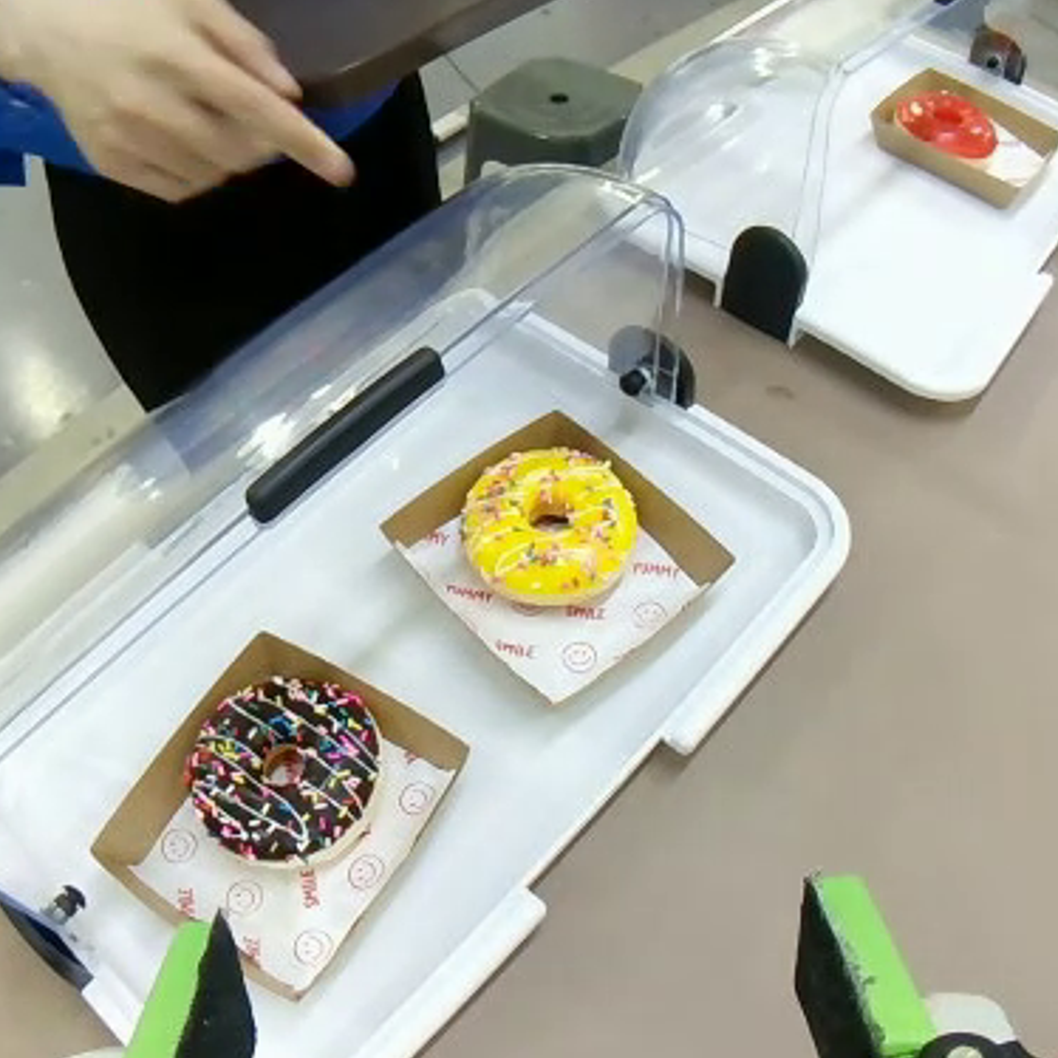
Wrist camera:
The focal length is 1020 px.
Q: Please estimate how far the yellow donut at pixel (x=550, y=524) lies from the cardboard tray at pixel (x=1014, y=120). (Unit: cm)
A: 61.2cm
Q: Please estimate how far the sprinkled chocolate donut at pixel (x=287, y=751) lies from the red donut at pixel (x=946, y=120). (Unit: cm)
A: 71.6cm
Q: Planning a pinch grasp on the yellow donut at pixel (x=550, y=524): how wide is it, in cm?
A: 9.1cm
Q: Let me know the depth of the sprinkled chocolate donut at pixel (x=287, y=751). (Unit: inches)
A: 18.5in
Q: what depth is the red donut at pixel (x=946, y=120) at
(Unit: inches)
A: 28.4in
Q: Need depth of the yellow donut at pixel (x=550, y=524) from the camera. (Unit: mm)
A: 546mm
